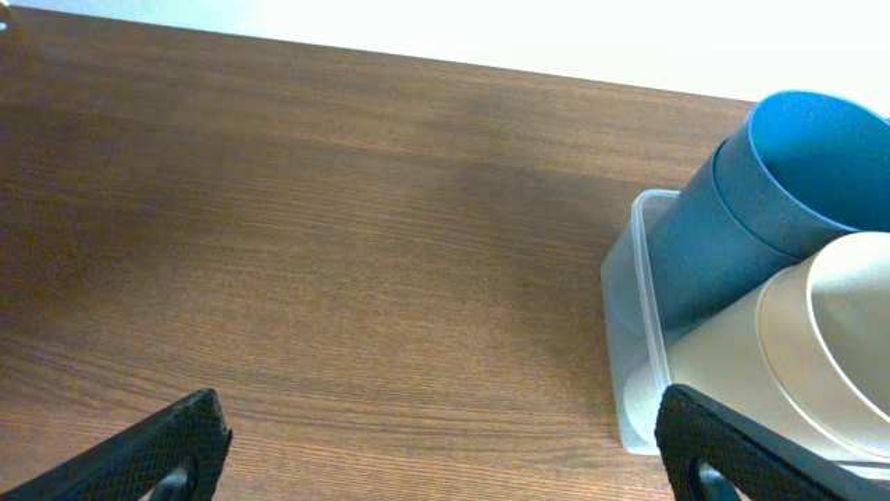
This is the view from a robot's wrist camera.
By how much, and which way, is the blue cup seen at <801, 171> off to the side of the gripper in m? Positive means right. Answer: 0.212
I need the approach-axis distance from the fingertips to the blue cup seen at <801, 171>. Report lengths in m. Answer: 0.190
